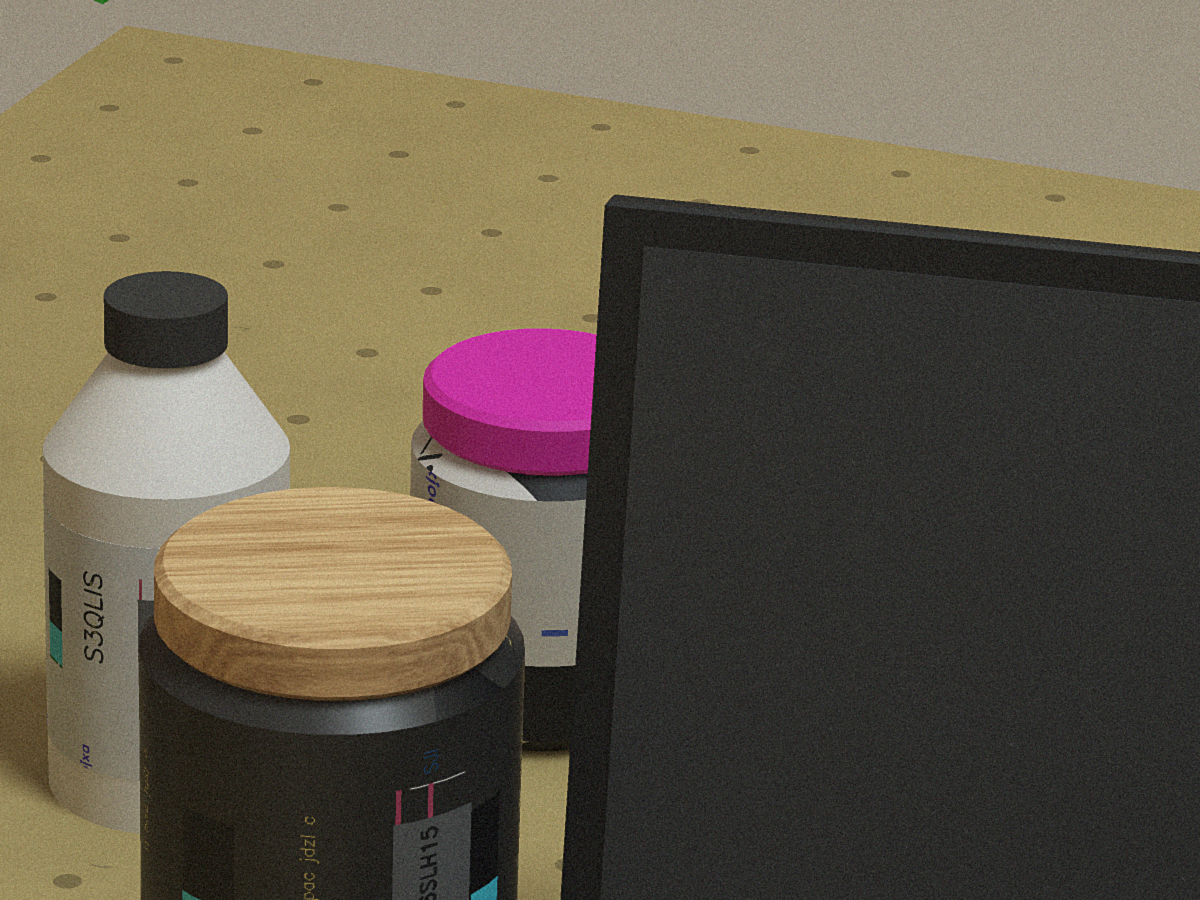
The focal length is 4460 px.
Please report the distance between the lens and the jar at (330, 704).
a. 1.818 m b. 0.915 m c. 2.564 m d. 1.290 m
b
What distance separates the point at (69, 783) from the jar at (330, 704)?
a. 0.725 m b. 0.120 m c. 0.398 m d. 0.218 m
d
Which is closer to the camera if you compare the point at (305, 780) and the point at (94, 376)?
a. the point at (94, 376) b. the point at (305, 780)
b
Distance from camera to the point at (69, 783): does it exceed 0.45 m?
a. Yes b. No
a
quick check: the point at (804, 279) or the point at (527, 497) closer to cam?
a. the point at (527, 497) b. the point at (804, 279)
b
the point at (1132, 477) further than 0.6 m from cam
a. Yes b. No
a
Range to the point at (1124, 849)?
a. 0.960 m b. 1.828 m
a
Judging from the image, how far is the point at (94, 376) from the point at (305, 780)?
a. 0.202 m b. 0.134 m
a
